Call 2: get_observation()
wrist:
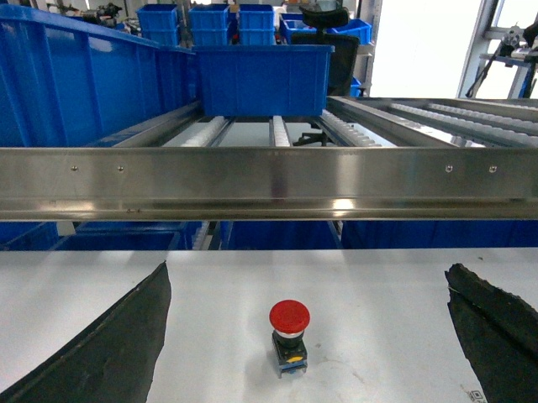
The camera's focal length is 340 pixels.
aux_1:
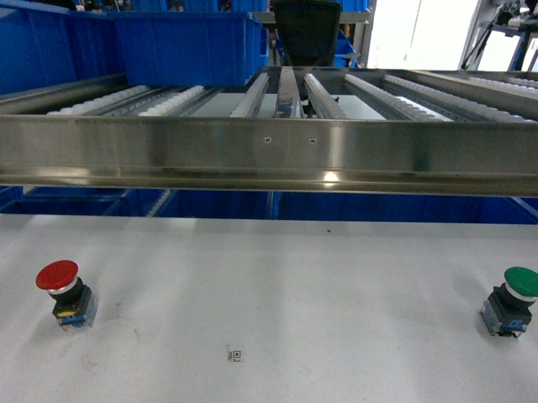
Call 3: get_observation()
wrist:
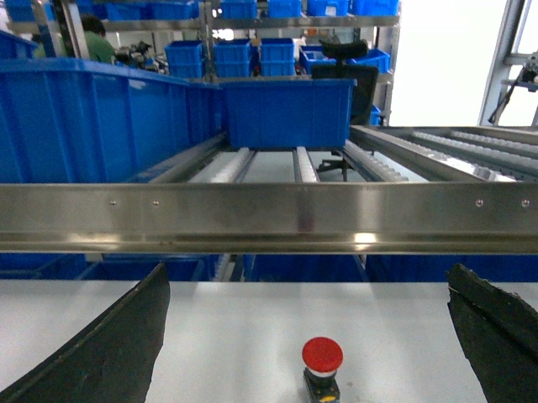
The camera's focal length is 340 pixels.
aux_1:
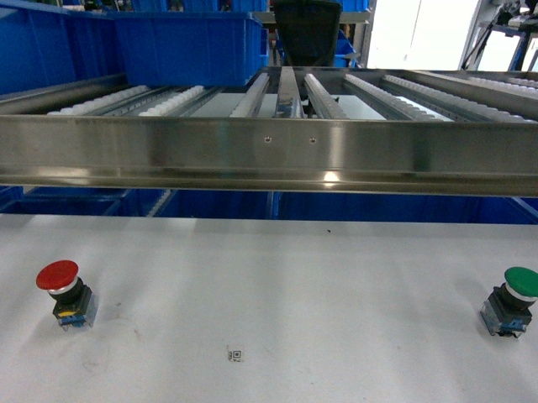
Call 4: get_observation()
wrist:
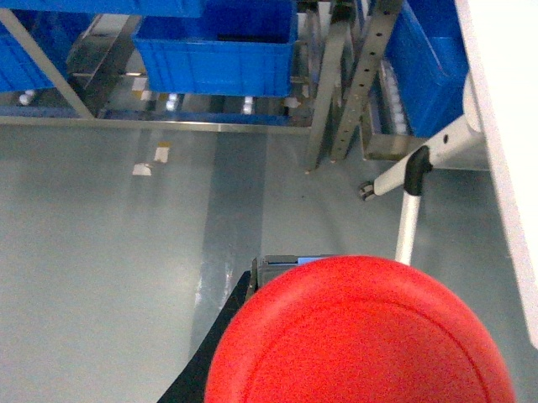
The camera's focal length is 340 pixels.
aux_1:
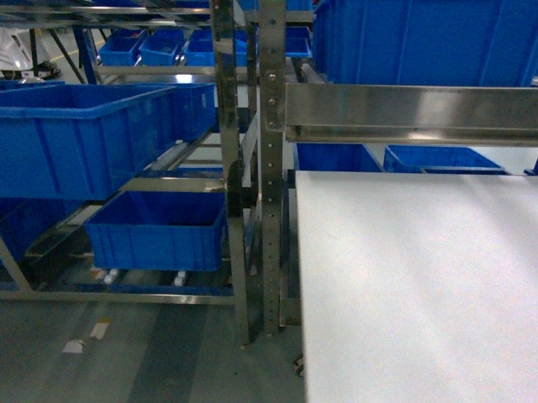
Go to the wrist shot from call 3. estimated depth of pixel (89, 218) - 432 mm.
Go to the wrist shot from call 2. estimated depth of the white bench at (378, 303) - 427 mm.
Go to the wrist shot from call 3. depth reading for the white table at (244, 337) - 425 mm.
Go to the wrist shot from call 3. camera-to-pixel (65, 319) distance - 460 mm.
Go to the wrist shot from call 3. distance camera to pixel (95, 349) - 71 mm.
